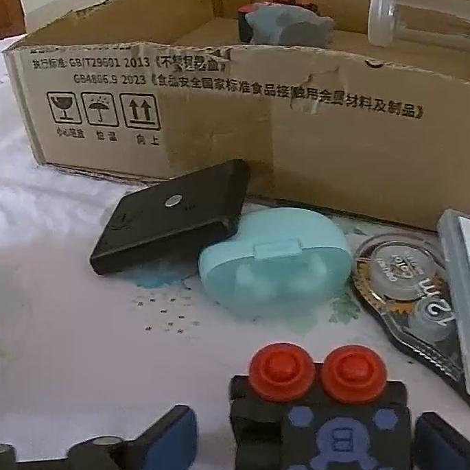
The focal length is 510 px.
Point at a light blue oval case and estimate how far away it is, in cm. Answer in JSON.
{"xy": [287, 259], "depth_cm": 18.6}
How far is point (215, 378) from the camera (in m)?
0.176
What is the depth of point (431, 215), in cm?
21.5
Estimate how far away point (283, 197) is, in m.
0.233
